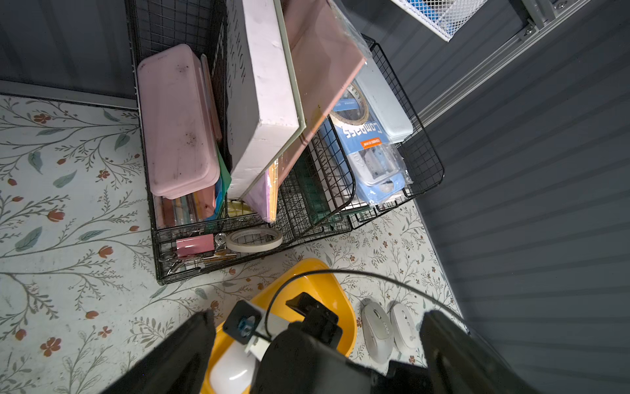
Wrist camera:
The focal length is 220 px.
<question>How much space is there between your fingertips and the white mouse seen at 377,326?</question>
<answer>17 inches.</answer>
